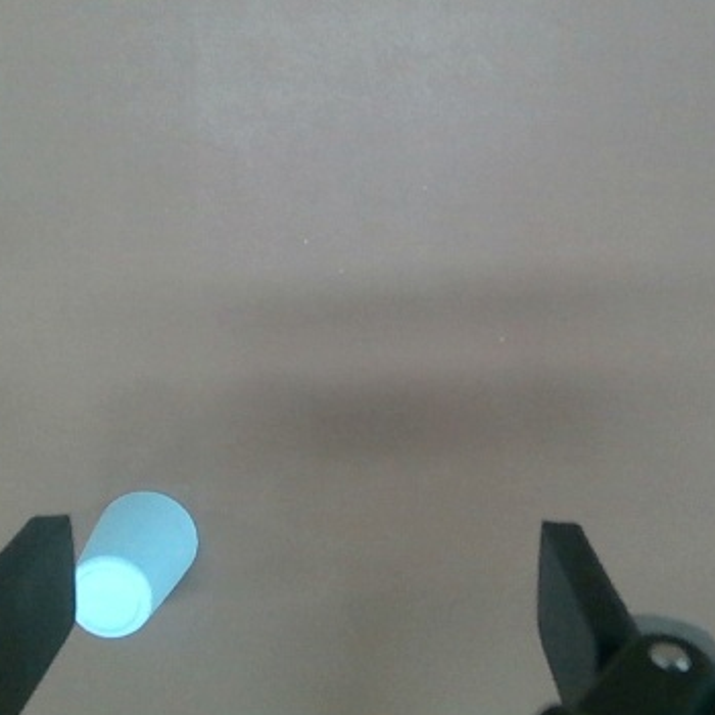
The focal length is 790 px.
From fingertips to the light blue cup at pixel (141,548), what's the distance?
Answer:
16.1 inches
